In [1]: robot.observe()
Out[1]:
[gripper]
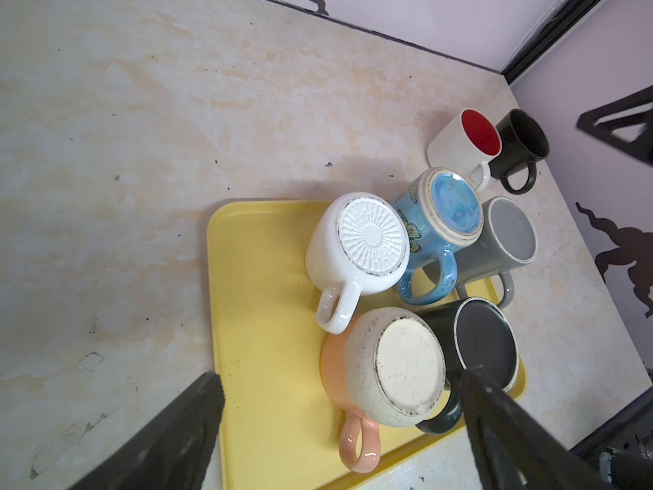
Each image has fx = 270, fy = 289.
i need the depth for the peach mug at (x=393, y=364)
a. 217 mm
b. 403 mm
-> a
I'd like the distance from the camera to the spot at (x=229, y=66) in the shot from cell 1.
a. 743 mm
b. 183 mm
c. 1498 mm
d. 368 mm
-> d
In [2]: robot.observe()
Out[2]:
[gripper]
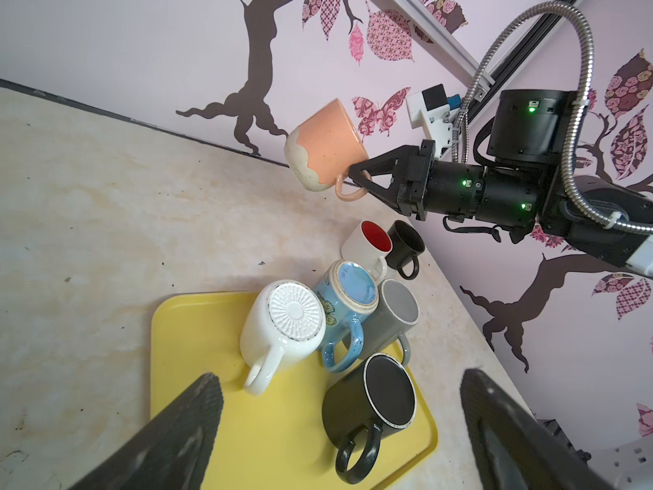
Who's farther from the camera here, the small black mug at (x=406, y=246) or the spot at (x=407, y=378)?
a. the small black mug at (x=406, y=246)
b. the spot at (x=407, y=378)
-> a
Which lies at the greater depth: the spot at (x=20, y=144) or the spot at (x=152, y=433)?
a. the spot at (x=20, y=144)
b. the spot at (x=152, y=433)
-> a
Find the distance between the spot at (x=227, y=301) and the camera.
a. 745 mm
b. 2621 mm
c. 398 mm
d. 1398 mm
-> c
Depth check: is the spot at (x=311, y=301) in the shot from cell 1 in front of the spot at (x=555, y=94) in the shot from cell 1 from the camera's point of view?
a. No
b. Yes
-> b
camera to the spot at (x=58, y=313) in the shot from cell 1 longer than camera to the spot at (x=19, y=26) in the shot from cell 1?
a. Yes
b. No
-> b
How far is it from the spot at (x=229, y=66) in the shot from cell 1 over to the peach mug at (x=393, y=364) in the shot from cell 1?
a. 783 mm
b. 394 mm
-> b
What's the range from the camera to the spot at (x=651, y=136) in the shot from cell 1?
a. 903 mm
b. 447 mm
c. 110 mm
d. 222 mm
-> d
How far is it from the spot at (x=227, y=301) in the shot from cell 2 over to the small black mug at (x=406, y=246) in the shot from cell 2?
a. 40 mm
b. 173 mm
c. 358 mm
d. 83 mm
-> c
